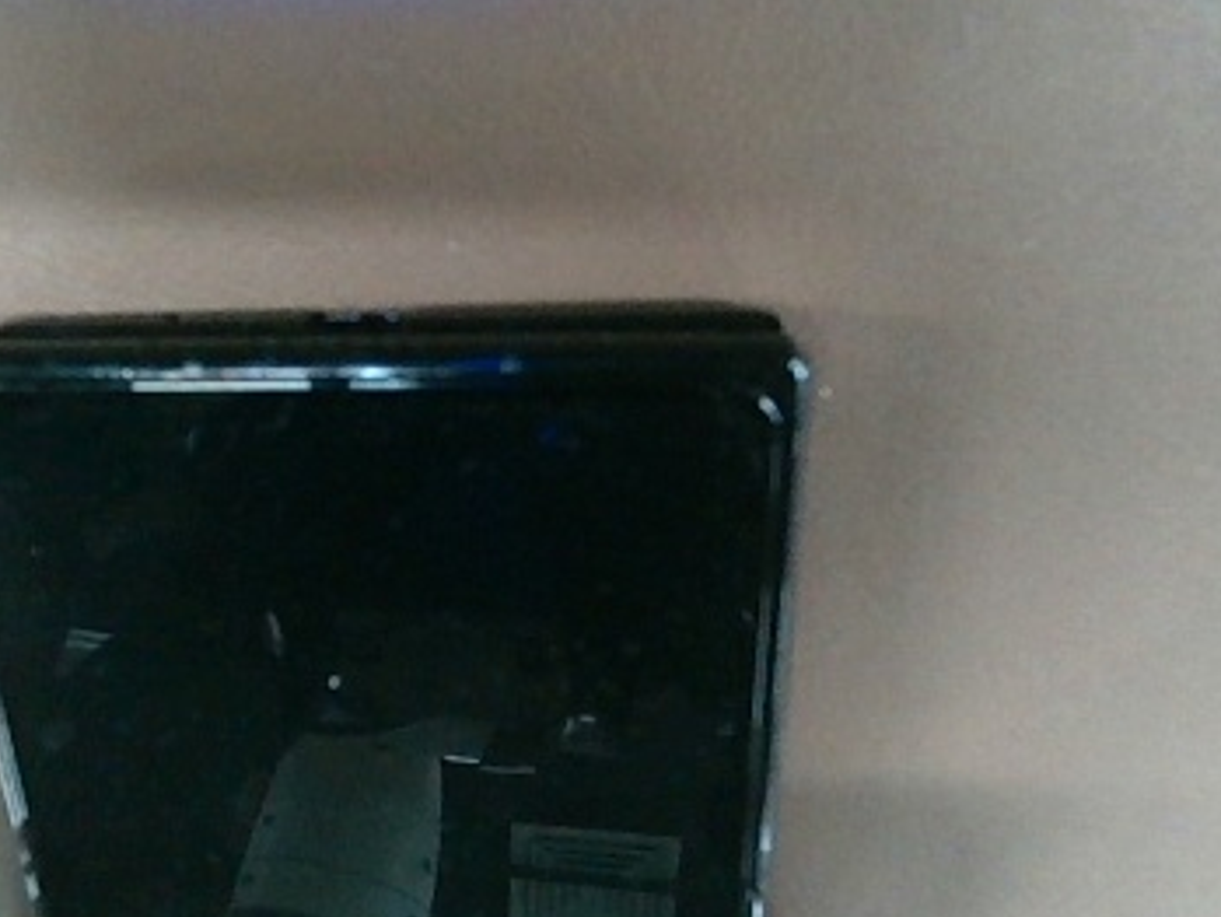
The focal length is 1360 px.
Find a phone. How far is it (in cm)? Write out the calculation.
Location: (372, 617)
Endpoints: (12, 819), (764, 819)
Apparent size = 764 - 12 = 752 px
Physical size ≈ 7.1 cm
Distance from the camera = focal length · physical size / apparent size = 1360 · 7.1 / 752 = 12.8 cm
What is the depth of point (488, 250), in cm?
11.1
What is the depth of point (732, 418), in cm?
10.8
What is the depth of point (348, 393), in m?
0.109
